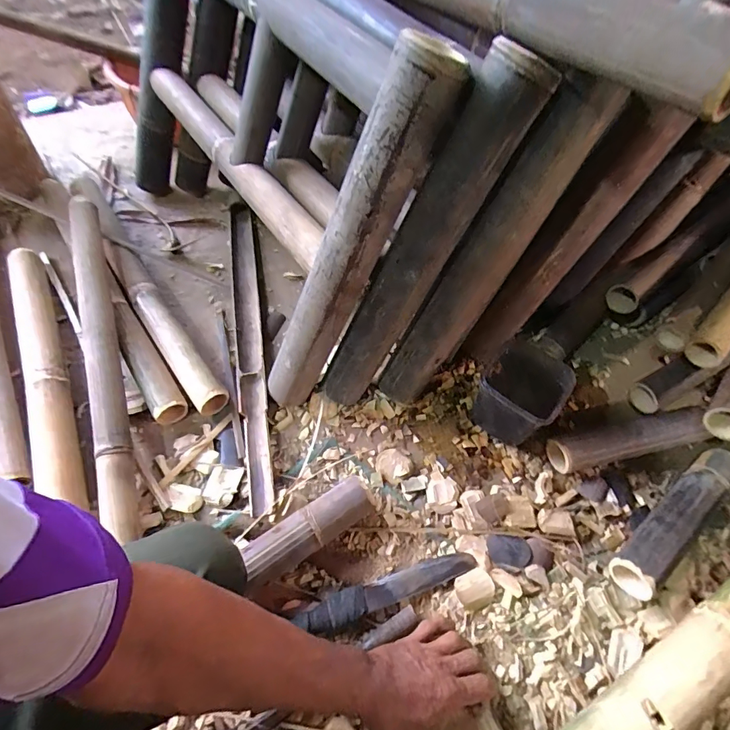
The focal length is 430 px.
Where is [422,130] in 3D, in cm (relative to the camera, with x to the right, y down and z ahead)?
(5.7, -23.0, 42.3)

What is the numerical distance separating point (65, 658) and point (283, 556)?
12.75 inches

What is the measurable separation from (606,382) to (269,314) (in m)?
0.619

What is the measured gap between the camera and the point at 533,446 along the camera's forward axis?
0.685 meters

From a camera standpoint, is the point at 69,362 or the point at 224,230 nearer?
the point at 69,362

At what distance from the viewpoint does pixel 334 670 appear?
38.5 cm

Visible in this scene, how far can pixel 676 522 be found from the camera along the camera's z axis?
55.8cm

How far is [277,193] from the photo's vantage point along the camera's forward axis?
0.608 metres

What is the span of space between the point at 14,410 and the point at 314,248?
51.3cm

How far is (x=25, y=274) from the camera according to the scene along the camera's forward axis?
766mm

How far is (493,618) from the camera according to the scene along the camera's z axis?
55.1cm

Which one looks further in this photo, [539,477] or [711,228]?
[711,228]

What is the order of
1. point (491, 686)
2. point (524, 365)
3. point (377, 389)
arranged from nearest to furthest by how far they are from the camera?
point (491, 686) < point (524, 365) < point (377, 389)

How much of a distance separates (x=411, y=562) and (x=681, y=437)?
44.6 centimetres

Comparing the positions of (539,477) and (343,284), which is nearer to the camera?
(343,284)

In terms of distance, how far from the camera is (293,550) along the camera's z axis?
54.0 cm

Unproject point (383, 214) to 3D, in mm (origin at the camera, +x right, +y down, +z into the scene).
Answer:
(20, -165, 471)

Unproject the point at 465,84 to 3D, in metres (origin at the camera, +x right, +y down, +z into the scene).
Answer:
(0.095, -0.267, 0.409)

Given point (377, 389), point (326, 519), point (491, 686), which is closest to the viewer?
point (491, 686)

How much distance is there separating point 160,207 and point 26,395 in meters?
0.479

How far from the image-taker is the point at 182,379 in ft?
2.172

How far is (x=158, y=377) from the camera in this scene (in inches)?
26.61

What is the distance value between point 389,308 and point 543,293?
257 millimetres
